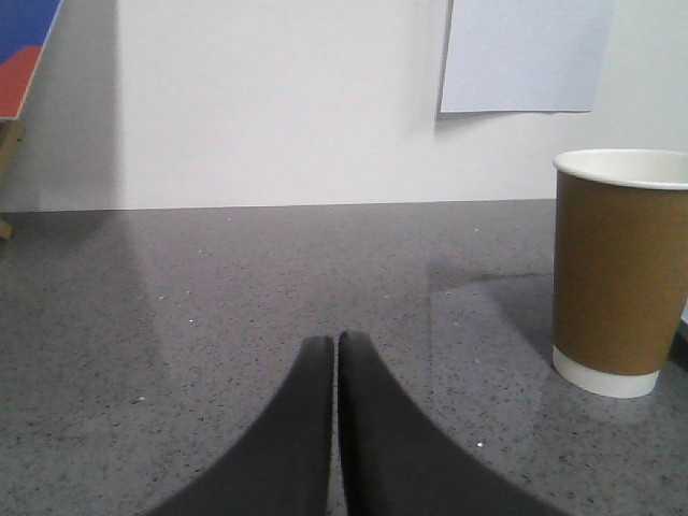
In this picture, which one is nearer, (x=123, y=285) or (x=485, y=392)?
(x=485, y=392)

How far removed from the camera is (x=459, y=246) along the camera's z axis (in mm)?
543

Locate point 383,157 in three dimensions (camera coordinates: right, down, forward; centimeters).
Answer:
(6.4, -9.8, 67.8)

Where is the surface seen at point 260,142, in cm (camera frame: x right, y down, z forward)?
(-9.0, -11.4, 66.1)

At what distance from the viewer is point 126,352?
36.0 cm

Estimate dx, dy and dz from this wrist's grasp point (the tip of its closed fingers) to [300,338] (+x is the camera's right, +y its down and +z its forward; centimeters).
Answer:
(-2.3, 4.4, 25.4)

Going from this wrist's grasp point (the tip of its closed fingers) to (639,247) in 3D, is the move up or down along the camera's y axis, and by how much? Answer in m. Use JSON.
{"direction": "up", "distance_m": 0.023}

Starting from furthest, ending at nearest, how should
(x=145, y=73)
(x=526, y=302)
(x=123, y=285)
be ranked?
(x=145, y=73), (x=123, y=285), (x=526, y=302)

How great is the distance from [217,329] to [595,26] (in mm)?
565

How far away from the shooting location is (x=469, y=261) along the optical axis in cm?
50.5

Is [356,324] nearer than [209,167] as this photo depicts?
Yes

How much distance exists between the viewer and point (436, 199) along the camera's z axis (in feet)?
2.304

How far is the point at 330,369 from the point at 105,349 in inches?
12.27

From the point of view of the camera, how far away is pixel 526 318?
399 millimetres

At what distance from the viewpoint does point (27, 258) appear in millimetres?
524

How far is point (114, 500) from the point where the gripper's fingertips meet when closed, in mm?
182

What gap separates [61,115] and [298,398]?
65.2 cm

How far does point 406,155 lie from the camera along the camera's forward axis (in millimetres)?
679

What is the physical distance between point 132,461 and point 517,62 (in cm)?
58.5

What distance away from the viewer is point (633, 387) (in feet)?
1.003

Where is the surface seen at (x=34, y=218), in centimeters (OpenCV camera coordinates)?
(-35.8, -1.8, 64.1)

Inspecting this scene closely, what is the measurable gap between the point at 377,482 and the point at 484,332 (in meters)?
0.333

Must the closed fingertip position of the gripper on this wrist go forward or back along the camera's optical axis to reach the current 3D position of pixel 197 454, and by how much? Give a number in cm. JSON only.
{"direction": "forward", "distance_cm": 14.9}

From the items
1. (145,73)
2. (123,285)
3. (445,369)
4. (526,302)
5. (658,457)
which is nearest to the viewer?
(658,457)

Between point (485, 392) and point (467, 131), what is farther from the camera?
point (467, 131)

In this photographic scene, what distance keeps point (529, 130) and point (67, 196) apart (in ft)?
1.931

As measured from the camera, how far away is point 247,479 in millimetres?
65
